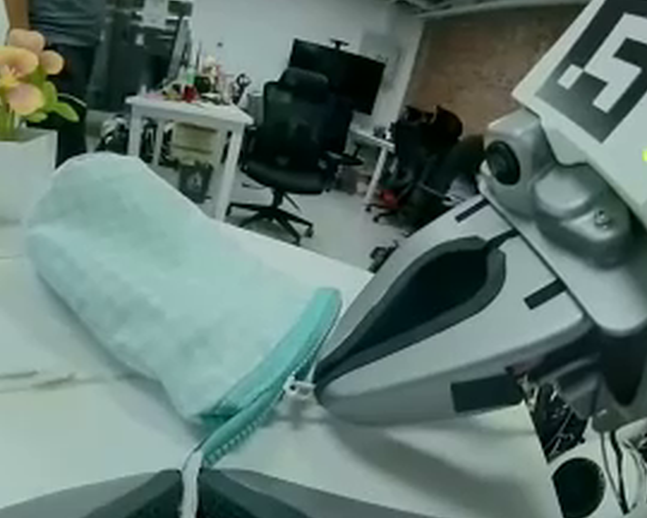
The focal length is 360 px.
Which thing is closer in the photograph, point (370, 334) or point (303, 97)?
point (370, 334)

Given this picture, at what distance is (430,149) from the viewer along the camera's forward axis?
2.793 metres

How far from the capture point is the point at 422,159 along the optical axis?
2810mm

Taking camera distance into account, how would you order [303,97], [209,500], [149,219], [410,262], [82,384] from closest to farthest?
[209,500] → [82,384] → [410,262] → [149,219] → [303,97]

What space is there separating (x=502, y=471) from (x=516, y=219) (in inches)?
4.97

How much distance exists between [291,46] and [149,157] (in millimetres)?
2640

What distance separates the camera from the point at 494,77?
3.706 m

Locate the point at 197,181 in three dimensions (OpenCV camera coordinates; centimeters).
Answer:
(-93.0, -61.8, 265.0)

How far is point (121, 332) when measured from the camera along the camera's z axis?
14.5 cm

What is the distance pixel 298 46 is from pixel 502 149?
477.0cm

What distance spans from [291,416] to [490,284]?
0.099 m

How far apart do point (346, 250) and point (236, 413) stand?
2659 millimetres

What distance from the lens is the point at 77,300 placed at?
15.0 cm

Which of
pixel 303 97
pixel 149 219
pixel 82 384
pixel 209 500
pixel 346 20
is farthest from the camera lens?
pixel 346 20

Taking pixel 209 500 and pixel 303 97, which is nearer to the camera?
pixel 209 500

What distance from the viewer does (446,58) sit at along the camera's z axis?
436.9cm

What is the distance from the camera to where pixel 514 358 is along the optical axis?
4.59 inches

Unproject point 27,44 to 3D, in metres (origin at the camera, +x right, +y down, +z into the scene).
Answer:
(-0.212, -0.180, 0.199)

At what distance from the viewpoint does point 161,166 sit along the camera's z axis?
2.915 meters

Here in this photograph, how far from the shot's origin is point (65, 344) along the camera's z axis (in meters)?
0.138

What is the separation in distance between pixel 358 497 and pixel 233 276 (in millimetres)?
135

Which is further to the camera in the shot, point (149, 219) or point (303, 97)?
point (303, 97)

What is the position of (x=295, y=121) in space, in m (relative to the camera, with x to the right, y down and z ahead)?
(-0.160, -0.987, 2.587)
